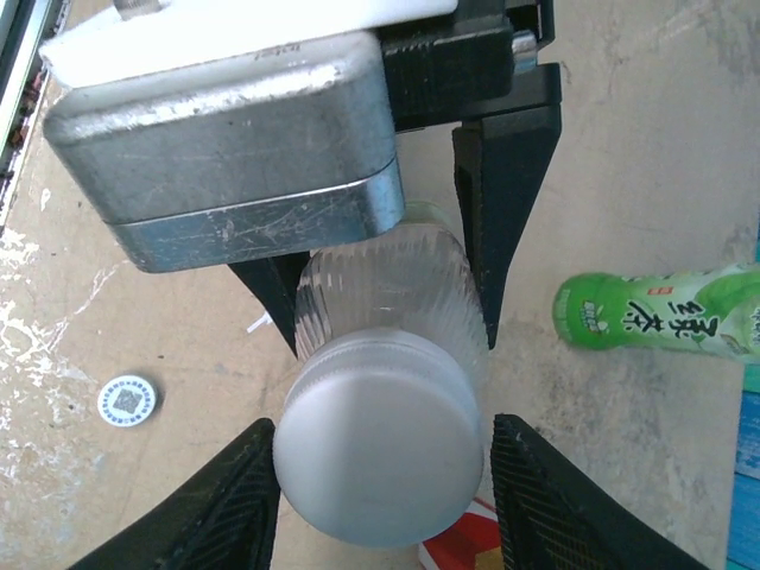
Which way do you tap the white cap at [378, 442], right or left in this view, to open the gap between it and the green bottle at [705, 311]? Format: JSON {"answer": "left"}
Suppose the picture is mirrored top-to-bottom. Is the white cap at [378, 442] then to the left or right of the green bottle at [705, 311]? Format: JSON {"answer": "left"}
Sorting objects by depth in ascending order, with depth measured from the camera, which comes last, the green bottle at [705, 311] or the white cap at [378, 442]? Format: JSON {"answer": "the green bottle"}
Compared with the white cap at [378, 442], does the green bottle at [705, 311] need the focus ring turned more toward minimum focus? Format: JSON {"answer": "no"}
